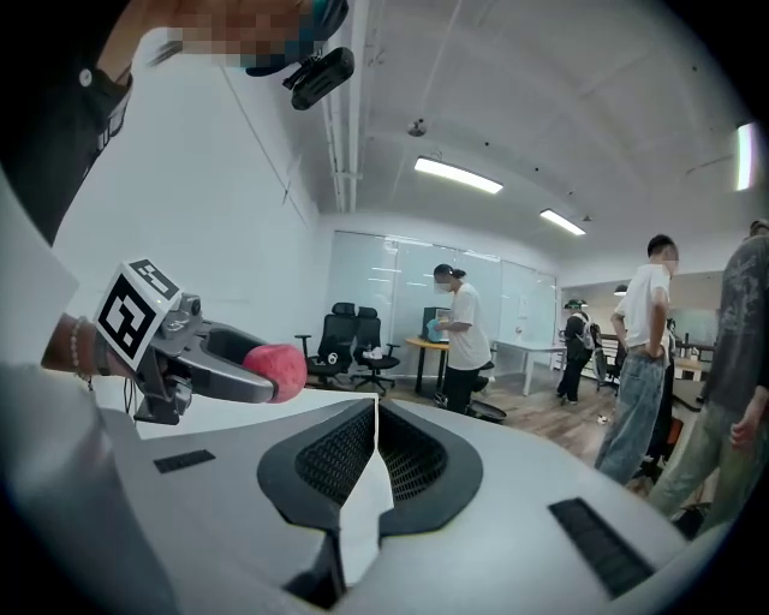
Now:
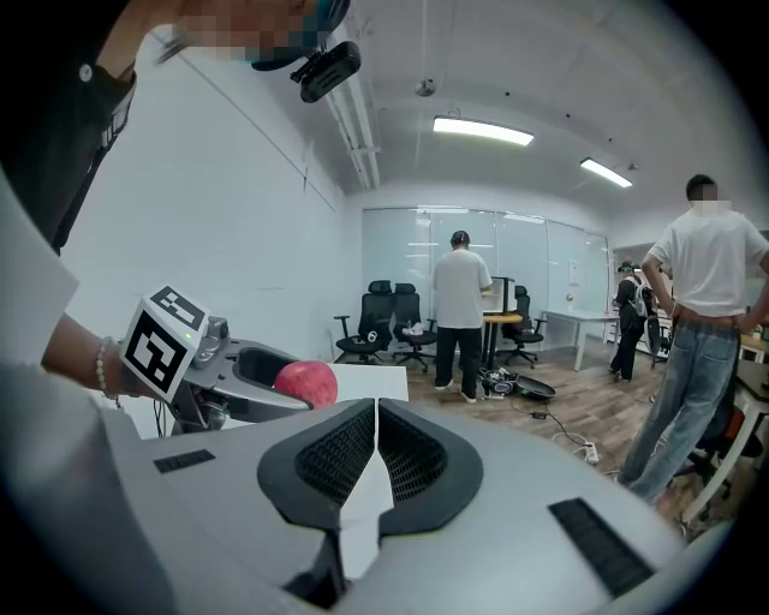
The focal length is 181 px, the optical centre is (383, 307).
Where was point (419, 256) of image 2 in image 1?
[382, 281]
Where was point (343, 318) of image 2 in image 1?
[303, 338]
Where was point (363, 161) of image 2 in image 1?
[343, 185]
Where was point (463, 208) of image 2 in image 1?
[427, 242]
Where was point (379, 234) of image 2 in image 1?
[347, 257]
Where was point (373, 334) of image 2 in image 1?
[333, 356]
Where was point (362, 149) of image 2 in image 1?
[345, 173]
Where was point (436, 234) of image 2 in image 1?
[401, 263]
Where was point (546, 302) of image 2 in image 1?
[497, 332]
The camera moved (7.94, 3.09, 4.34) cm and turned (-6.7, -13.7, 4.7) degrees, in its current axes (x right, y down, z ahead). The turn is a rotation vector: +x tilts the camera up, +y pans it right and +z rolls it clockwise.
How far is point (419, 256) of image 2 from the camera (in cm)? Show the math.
In image 1: (382, 281)
Lens distortion: small
With the camera's turn undone = (382, 281) rotated by (6.7, 13.7, -4.7) degrees = (423, 256)
Disparity in x = 423 - 419 = 4 px, too small to triangulate
Depth by eye ≈ 253.5 cm
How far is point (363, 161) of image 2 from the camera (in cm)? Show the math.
In image 1: (343, 185)
Lens distortion: too large to triangulate
Depth by eye ≈ 188.4 cm
